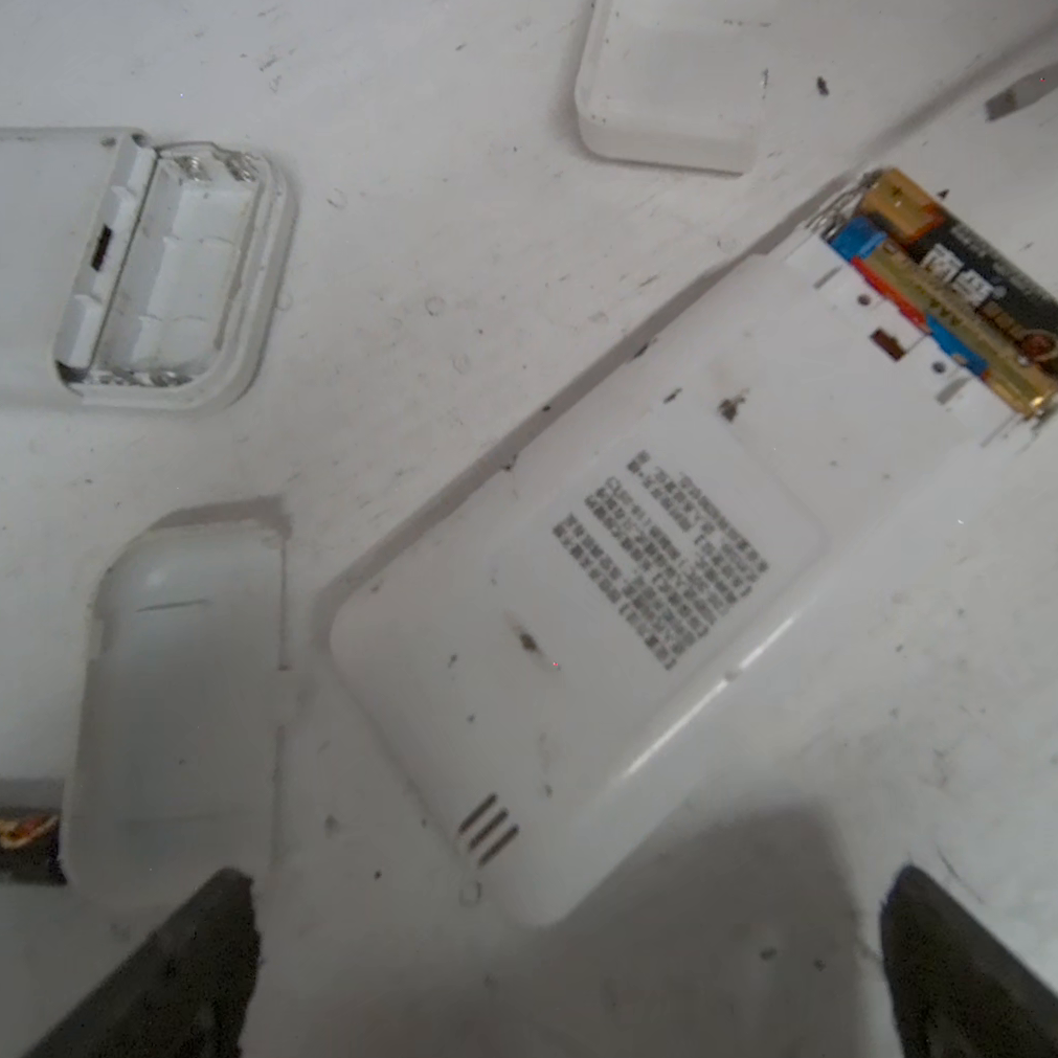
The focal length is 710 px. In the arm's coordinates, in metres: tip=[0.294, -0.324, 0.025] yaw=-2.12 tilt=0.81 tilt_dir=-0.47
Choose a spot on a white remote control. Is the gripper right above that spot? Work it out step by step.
White remote control: pixel (648, 582)
Where the gripper would land: (556, 905)
Error right in the image ≈ 0.013 m
Error up in the image ≈ 0.040 m
Image right, in the arm's axes = (cos(yaw), sin(yaw)) = (cos(-2.12), sin(-2.12)) = (-0.522, -0.853)
Image up, in the arm's axes = (-sin(yaw), cos(yaw)) = (0.853, -0.522)
Move = error right · image right + error up · image up = 0.013 · (-0.522, -0.853) + 0.040 · (0.853, -0.522) = (0.027, -0.032) m
New position = tip + move = (0.294, -0.324) + (0.027, -0.032) = (0.321, -0.356) m
Distance to move = √(0.027² + (-0.032)²) = 0.042 m
Lined up (within 0.02 m)? 0.042 ≥ 0.02, so no
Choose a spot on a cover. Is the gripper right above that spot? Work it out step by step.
Cover: pixel (187, 689)
Where the gripper would land: (556, 905)
Error right in the image ≈ -0.065 m
Error up in the image ≈ 0.028 m
Image right, in the arm's axes = (cos(yaw), sin(yaw)) = (cos(-2.12), sin(-2.12)) = (-0.522, -0.853)
Image up, in the arm's axes = (-sin(yaw), cos(yaw)) = (0.853, -0.522)
Move = error right · image right + error up · image up = -0.065 · (-0.522, -0.853) + 0.028 · (0.853, -0.522) = (0.058, 0.041) m
New position = tip + move = (0.294, -0.324) + (0.058, 0.041) = (0.352, -0.283) m
Distance to move = √(0.058² + 0.041²) = 0.071 m
Lined up (within 0.02 m)? 0.071 ≥ 0.02, so no
